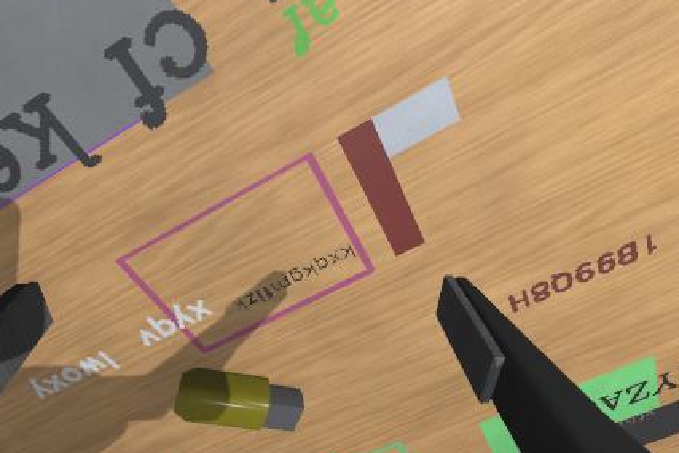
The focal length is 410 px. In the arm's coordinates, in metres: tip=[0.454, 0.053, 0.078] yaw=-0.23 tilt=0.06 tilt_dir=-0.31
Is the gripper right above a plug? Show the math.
Plug: at (236, 401)
Going straight down, the gripper lands at: (248, 201)
Error right in the image ≈ -0.009 m
Error up in the image ≈ -0.084 m
Image right, in the arm's axes = (cos(yaw), sin(yaw)) = (cos(-0.23), sin(-0.23)) = (0.974, -0.228)
Image up, in the arm's axes = (-sin(yaw), cos(yaw)) = (0.228, 0.974)
Move = error right · image right + error up · image up = -0.009 · (0.974, -0.228) + (-0.084) · (0.228, 0.974) = (-0.028, -0.080) m
New position = tip + move = (0.454, 0.053) + (-0.028, -0.080) = (0.426, -0.027) m
Length of the move = √((-0.028)² + (-0.080)²) = 0.085 m
Lined up (within 0.02 m)? 0.085 ≥ 0.02, so no
